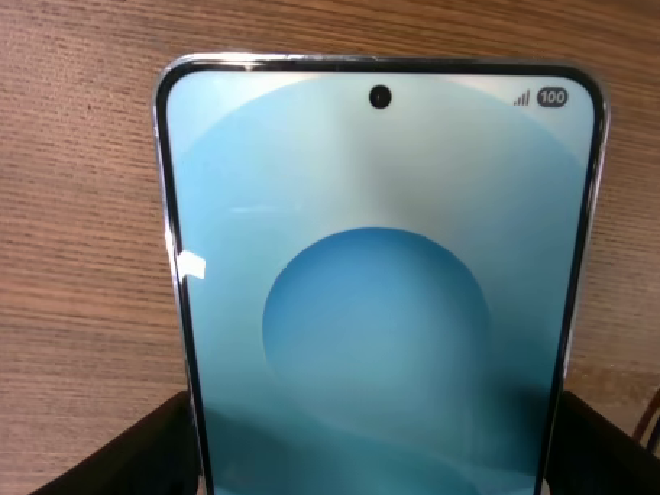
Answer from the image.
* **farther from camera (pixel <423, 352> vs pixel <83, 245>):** pixel <83, 245>
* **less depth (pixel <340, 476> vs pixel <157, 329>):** pixel <340, 476>
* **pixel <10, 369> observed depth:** 18 centimeters
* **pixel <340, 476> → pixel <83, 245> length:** 13 centimeters
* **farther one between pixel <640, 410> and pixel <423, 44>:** pixel <640, 410>
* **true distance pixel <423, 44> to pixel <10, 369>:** 19 centimeters
